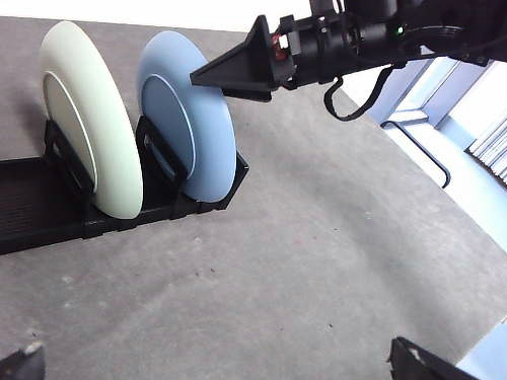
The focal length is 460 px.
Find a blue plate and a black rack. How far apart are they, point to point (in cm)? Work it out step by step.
Blue plate: at (192, 116), depth ≈ 46.4 cm
Black rack: at (2, 207), depth ≈ 49.0 cm
Gap in the image plane ≈ 22.2 cm
Depth gap = 49.0 − 46.4 = 2.6 cm
Total distance = √(gap in the image plane² + depth gap²) = √(22.2² + 2.6²) = 22.4 cm
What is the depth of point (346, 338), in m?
0.578
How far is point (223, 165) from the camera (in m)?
0.490
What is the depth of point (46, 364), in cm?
41.0
